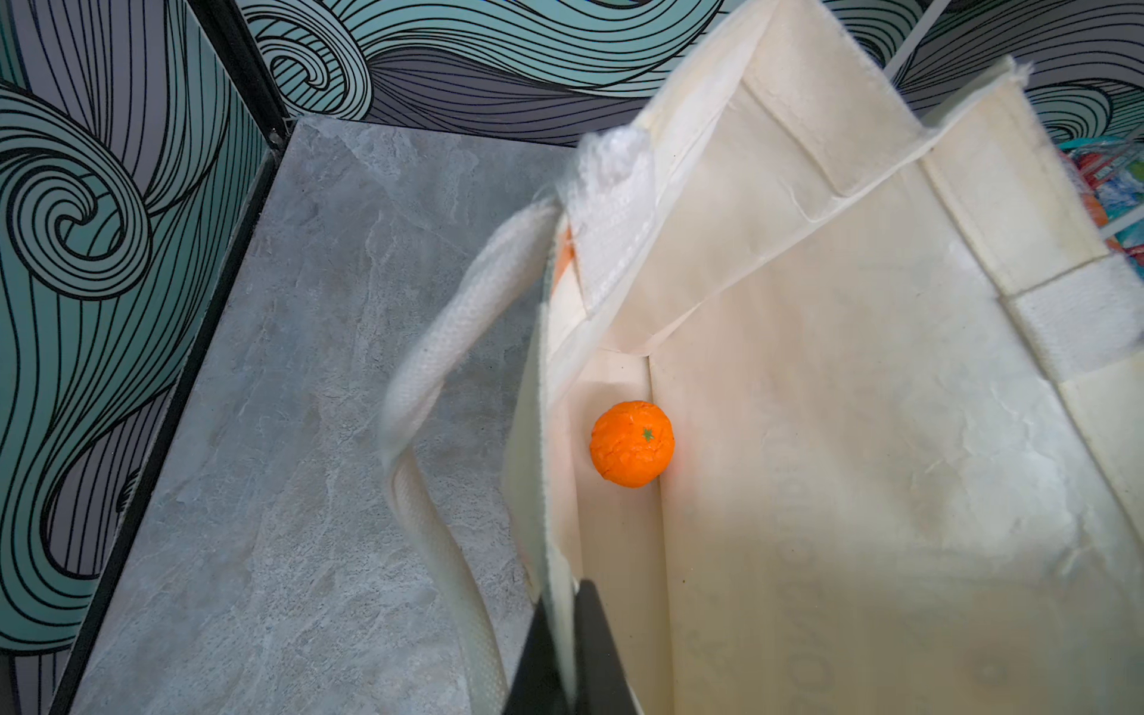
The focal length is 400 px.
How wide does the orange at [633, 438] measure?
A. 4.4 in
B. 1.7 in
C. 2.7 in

C. 2.7 in

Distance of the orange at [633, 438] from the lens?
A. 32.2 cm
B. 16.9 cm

A. 32.2 cm

